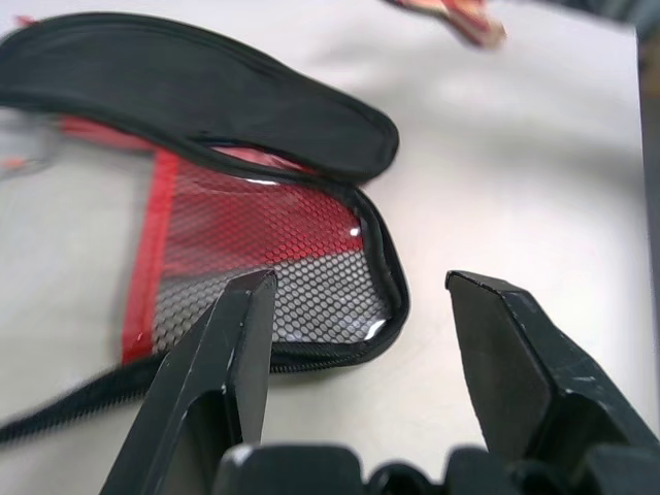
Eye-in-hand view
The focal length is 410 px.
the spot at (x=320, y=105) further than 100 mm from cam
yes

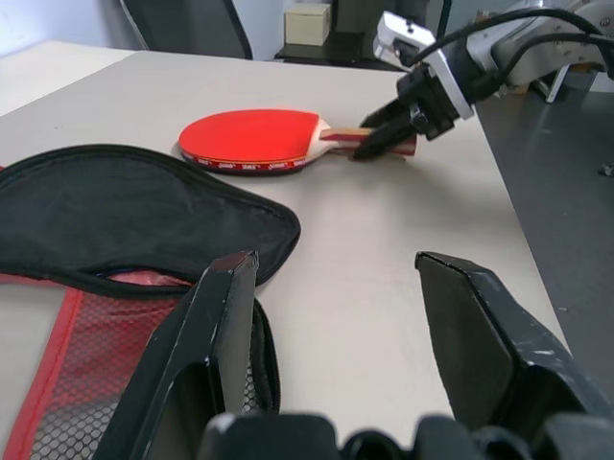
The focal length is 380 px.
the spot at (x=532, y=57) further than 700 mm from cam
no

